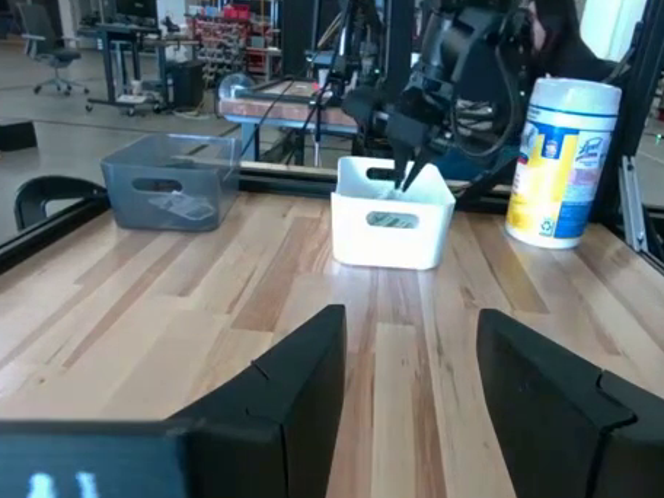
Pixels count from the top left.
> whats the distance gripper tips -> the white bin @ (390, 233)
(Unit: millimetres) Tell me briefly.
Something like 415 mm.
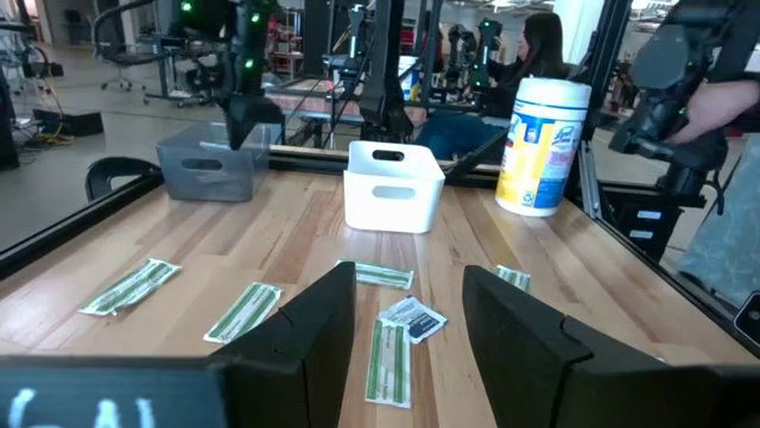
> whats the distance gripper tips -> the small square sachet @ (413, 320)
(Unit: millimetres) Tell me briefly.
Something like 273 mm.
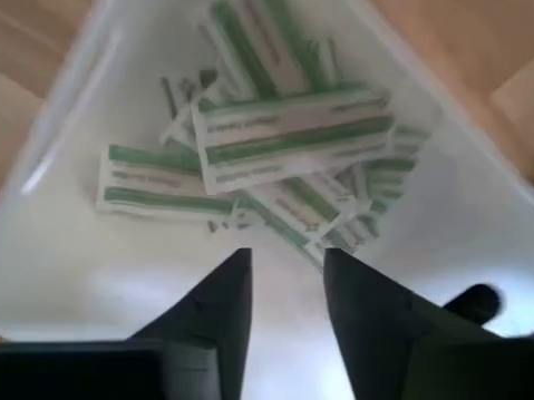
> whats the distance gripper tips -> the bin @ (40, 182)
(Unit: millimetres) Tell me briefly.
Something like 132 mm.
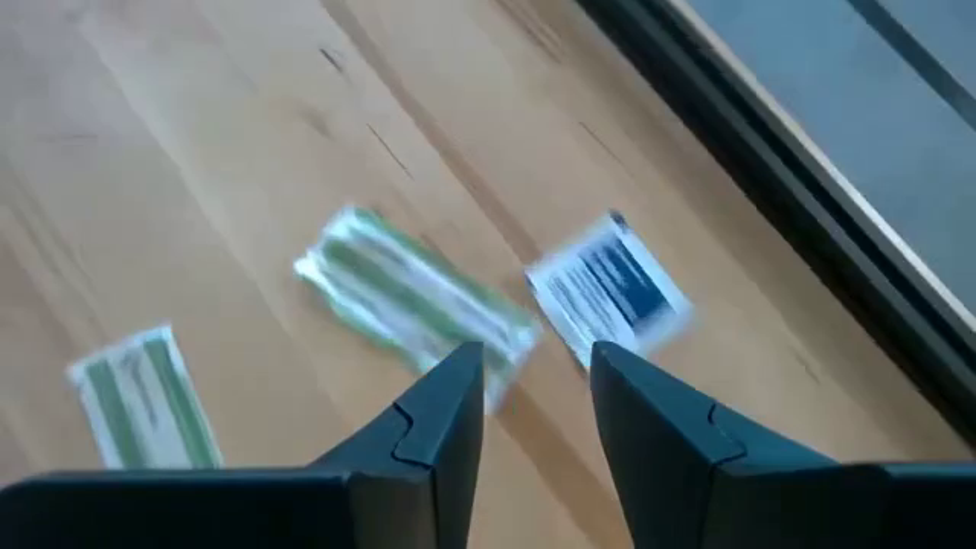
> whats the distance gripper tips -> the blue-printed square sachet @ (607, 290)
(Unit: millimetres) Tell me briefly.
Something like 92 mm.
